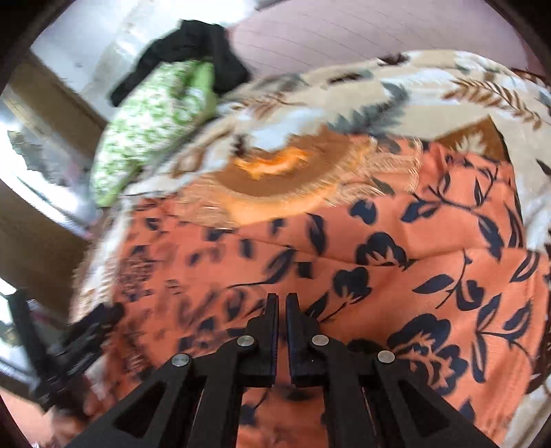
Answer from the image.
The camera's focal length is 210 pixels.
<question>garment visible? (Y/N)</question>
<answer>Y</answer>
